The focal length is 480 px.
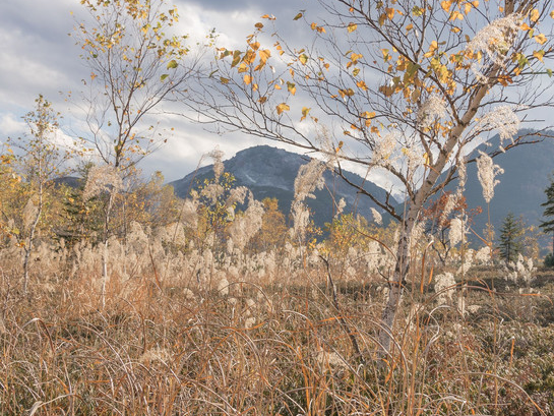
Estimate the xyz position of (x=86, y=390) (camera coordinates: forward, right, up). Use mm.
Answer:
(3858, -1397, -1340)

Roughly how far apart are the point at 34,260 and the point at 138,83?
4655mm

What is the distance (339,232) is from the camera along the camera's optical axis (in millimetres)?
16167

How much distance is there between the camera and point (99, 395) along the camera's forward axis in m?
3.59

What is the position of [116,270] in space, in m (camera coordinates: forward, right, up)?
(7.36, -2.31, -0.88)

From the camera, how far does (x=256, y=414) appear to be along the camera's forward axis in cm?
266

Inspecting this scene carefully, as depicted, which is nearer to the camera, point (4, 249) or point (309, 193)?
point (309, 193)

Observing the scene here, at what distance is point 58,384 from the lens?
141 inches

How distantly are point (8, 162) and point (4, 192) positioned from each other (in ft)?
25.3

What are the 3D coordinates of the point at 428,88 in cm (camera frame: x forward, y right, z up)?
(454, 148, 116)

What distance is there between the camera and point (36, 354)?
4432 millimetres

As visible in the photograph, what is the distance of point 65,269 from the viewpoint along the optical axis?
985 cm

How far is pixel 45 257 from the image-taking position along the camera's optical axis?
9.88m

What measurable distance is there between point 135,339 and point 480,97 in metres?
3.65

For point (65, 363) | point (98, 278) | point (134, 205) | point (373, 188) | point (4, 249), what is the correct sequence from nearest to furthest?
point (65, 363)
point (373, 188)
point (98, 278)
point (4, 249)
point (134, 205)

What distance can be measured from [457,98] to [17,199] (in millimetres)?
27248

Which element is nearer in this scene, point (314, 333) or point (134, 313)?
point (314, 333)

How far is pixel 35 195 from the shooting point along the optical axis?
7770 millimetres

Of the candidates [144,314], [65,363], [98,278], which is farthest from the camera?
[98,278]

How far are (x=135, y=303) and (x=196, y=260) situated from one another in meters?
2.89

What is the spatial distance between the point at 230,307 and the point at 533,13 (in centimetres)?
409

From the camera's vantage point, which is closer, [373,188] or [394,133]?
[394,133]

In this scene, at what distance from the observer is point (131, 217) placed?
64.1 feet
